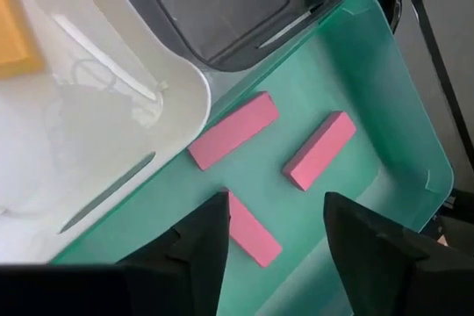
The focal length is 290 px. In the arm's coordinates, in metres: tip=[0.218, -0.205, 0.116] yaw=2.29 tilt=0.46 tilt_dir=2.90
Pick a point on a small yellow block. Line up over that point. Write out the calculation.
Small yellow block: pixel (4, 57)
Going straight down, the gripper lands at: (204, 169)
Offset right in the image ≈ -0.104 m
Offset up in the image ≈ 0.063 m
Image right, in the arm's axes = (cos(yaw), sin(yaw)) = (cos(2.29), sin(2.29)) = (-0.659, 0.752)
Image up, in the arm's axes = (-sin(yaw), cos(yaw)) = (-0.752, -0.659)
Move = offset right × image right + offset up × image up = -0.104 × (-0.659, 0.752) + 0.063 × (-0.752, -0.659) = (0.021, -0.120) m
New position = tip + move = (0.218, -0.205) + (0.021, -0.120) = (0.239, -0.325) m
Distance to move = √(0.021² + (-0.120)²) = 0.122 m
Lined up to begin with (within 0.02 m)? 0.122 ≥ 0.02, so no
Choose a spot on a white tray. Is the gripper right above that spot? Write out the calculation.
White tray: pixel (67, 124)
Going straight down, the gripper lands at: (204, 169)
Offset right in the image ≈ -0.086 m
Offset up in the image ≈ 0.033 m
Image right, in the arm's axes = (cos(yaw), sin(yaw)) = (cos(2.29), sin(2.29)) = (-0.659, 0.752)
Image up, in the arm's axes = (-sin(yaw), cos(yaw)) = (-0.752, -0.659)
Move = offset right × image right + offset up × image up = -0.086 × (-0.659, 0.752) + 0.033 × (-0.752, -0.659) = (0.032, -0.086) m
New position = tip + move = (0.218, -0.205) + (0.032, -0.086) = (0.250, -0.291) m
Distance to move = √(0.032² + (-0.086)²) = 0.092 m
Lined up (within 0.02 m)? 0.092 ≥ 0.02, so no
